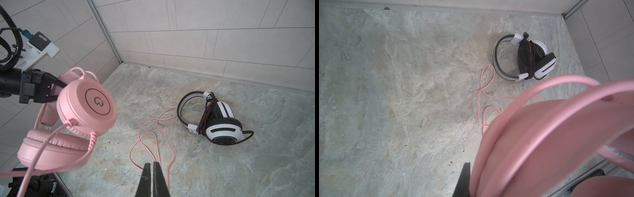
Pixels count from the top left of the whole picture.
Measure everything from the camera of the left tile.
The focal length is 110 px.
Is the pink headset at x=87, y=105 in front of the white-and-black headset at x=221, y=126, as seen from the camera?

Yes

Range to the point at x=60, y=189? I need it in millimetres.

The point at x=60, y=189 sits about 433 mm away.

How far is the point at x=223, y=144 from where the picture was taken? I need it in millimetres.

Approximately 349 mm.

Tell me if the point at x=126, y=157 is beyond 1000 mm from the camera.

No

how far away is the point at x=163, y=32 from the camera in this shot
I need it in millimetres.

Roughly 565 mm.

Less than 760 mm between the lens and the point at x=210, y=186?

Yes

